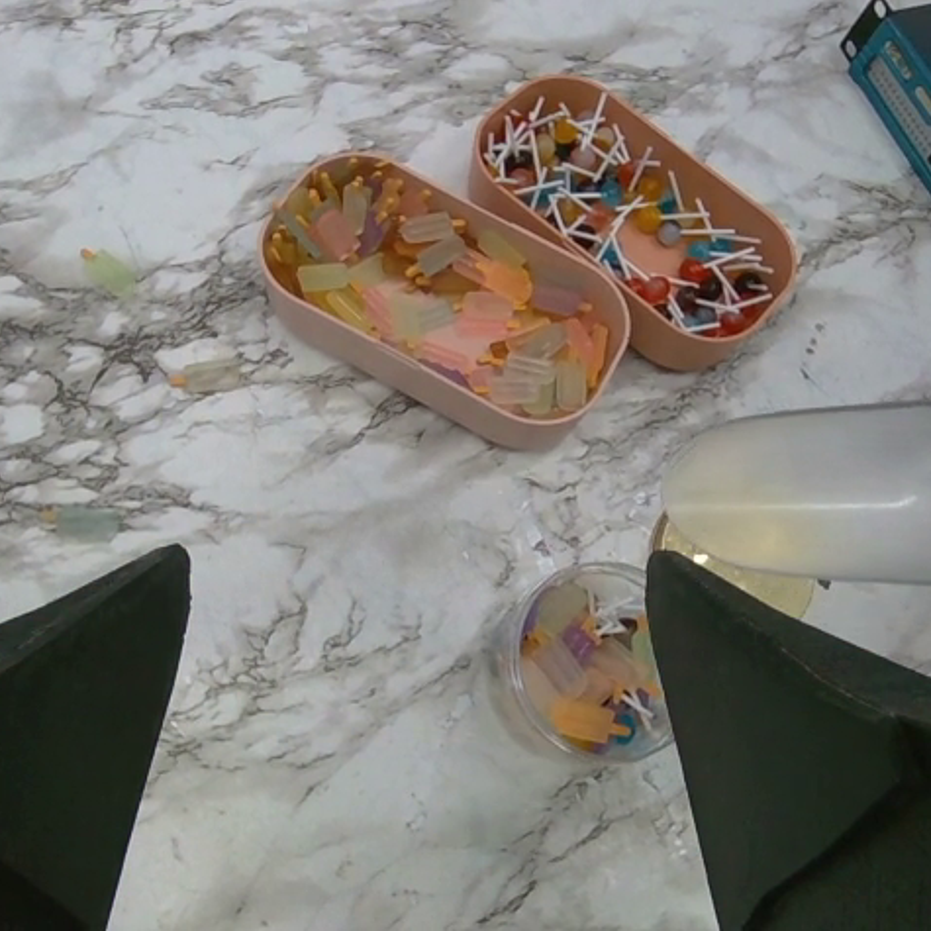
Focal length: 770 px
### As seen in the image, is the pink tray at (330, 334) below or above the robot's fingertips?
Above

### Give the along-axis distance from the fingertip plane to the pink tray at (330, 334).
About 220 millimetres

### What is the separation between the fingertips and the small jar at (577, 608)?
About 219 millimetres

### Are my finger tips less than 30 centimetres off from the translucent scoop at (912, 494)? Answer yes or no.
Yes

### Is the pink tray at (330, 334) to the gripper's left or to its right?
Left

